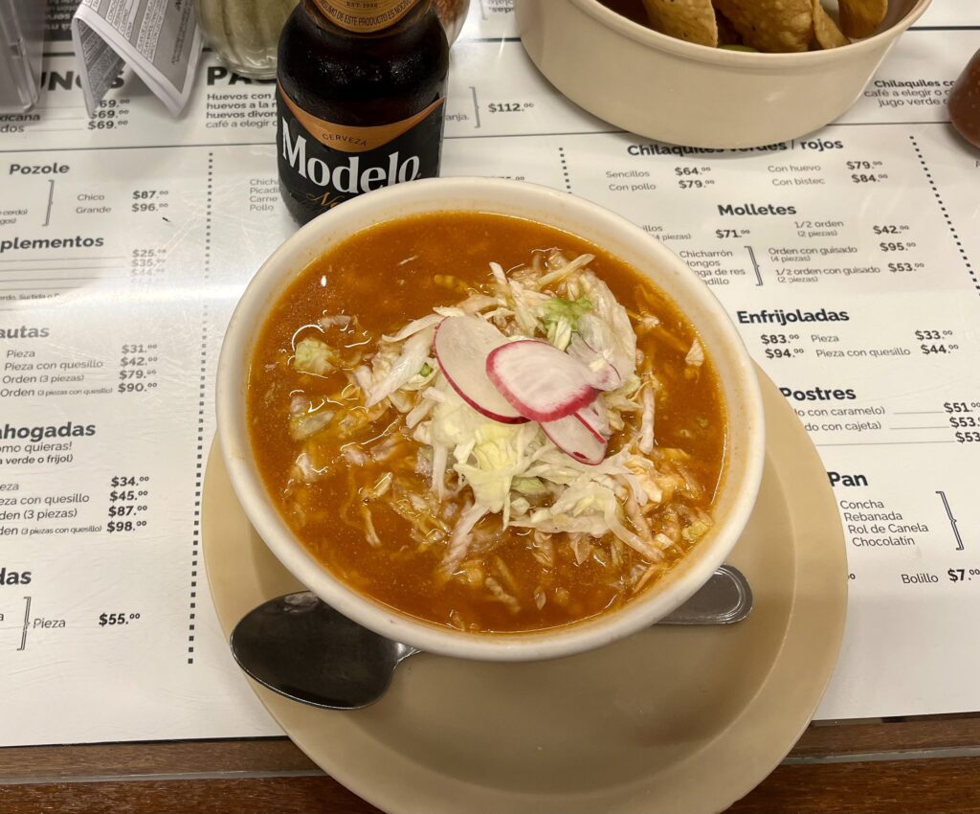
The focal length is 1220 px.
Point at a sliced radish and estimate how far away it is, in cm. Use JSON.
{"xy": [540, 379], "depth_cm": 40.8}
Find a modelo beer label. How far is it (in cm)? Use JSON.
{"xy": [352, 154], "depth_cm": 46.5}
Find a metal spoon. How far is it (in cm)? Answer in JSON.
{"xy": [371, 659], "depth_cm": 41.5}
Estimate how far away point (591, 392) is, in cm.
41.6
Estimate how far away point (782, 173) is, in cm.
59.4
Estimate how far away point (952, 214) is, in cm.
58.6
